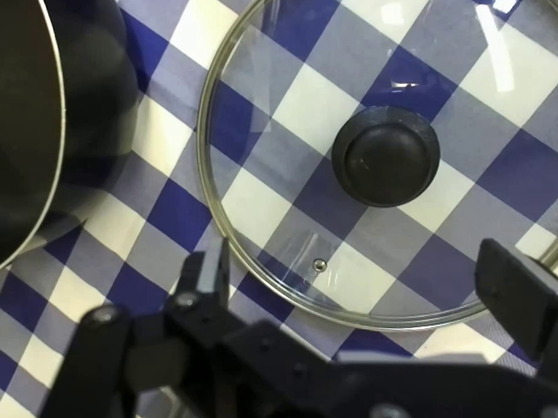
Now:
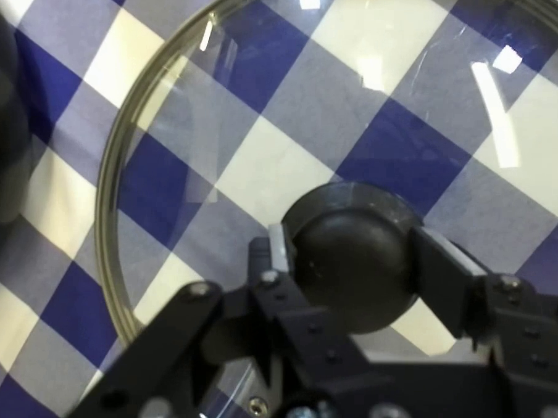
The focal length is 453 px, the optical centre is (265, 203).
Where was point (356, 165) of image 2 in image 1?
[375, 97]
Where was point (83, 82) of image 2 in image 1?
[169, 44]
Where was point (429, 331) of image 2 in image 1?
[428, 209]
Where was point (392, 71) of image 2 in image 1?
[401, 25]
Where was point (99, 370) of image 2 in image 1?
[190, 252]
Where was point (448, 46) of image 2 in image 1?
[443, 4]
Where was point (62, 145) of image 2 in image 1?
[157, 93]
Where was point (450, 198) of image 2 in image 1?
[443, 117]
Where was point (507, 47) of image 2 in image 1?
[488, 1]
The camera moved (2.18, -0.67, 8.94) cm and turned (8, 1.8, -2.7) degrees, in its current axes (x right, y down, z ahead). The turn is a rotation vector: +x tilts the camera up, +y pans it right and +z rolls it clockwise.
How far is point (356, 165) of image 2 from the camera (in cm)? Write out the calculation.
Match in image 1: (375, 97)
Lens distortion: small
Without the rotation = (375, 97) rotated by (-8, -1.8, 2.7) degrees = (361, 167)
Shift in x = 361 − 356 = 5 px, too small to triangulate
Estimated depth ≈ 20.6 cm
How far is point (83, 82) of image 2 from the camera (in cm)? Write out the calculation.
Match in image 1: (169, 44)
Lens distortion: small
Without the rotation = (169, 44) rotated by (-8, -1.8, 2.7) degrees = (164, 107)
Shift in x = 164 − 83 = 81 px
Pixels from centre = 164 − 265 = -101 px
Depth = (focal length × move right − pixels from centre × move ahead) / shift = (453 × 2.18 − (-101) × 8.94) / 81 = (987.54 − (-902.94)) / 81 = 1890.48 / 81 = 23.3 cm
